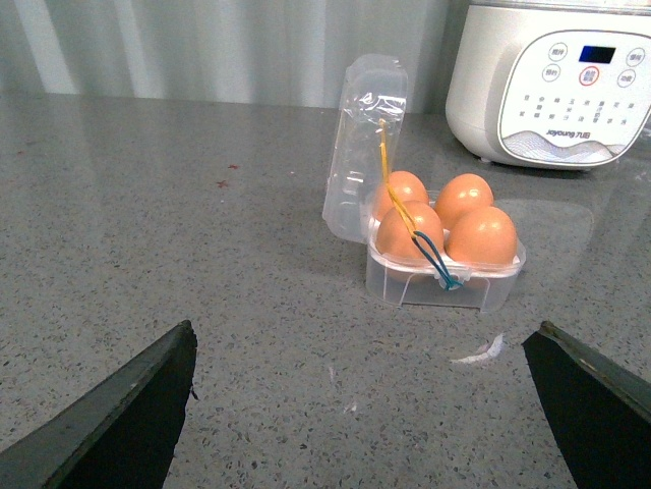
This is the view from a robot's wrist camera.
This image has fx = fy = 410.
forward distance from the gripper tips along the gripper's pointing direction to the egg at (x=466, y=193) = 188 mm
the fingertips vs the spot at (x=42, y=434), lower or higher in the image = higher
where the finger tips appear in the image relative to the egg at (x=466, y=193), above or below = below
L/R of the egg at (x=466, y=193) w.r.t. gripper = right
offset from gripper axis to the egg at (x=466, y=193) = 90 mm right; 37 mm down
